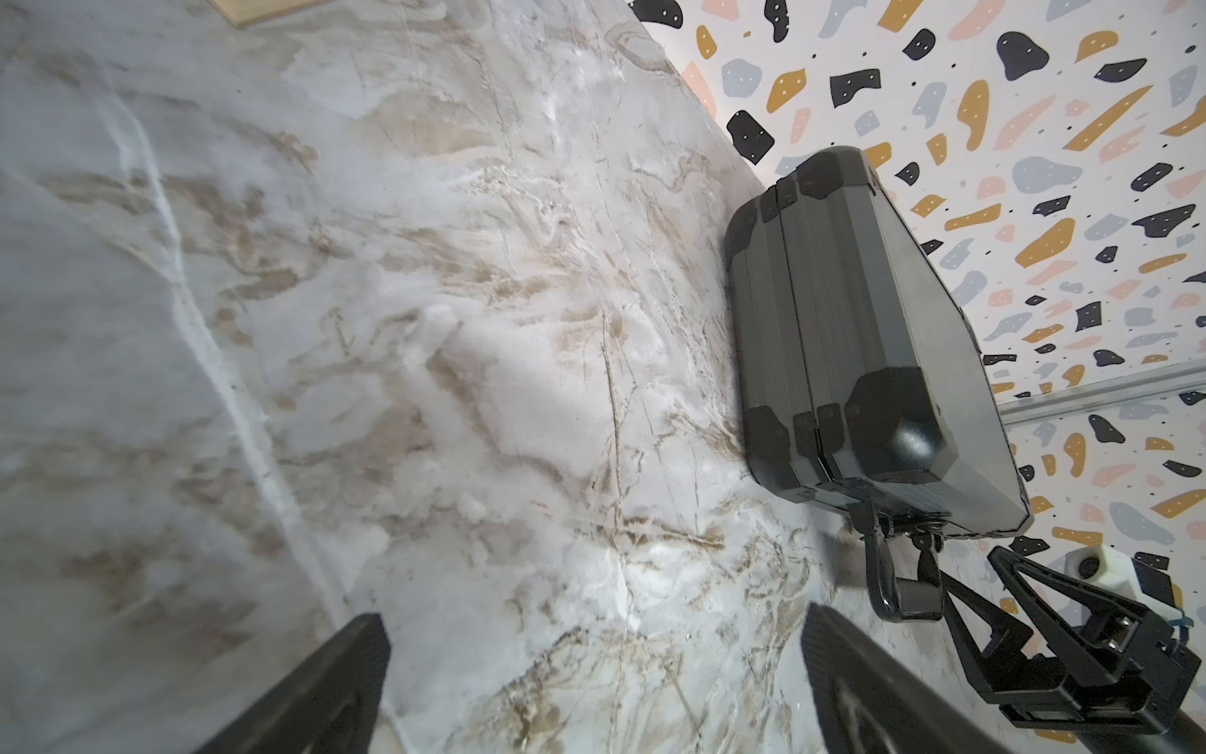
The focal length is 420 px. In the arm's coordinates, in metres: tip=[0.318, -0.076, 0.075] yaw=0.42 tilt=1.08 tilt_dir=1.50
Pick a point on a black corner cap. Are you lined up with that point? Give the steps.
Black corner cap: pixel (902, 451)
Spot straight below the gripper: (469, 620)
Gap right in the picture ≈ 0.170 m
Gap up in the picture ≈ 0.065 m
Picture right, in the arm's axes = (cos(yaw), sin(yaw)) = (cos(0.42), sin(0.42)) = (0.913, 0.408)
Picture up, in the arm's axes = (-sin(yaw), cos(yaw)) = (-0.408, 0.913)
Move = gap right × picture right + gap up × picture up = 0.170 × (0.913, 0.408) + 0.065 × (-0.408, 0.913) = (0.129, 0.129) m
Target = tip + move = (0.318, -0.076) + (0.129, 0.129) = (0.447, 0.053) m
Distance to move = √(0.129² + 0.129²) = 0.182 m
Lined up (within 0.02 m)? 0.182 ≥ 0.02, so no
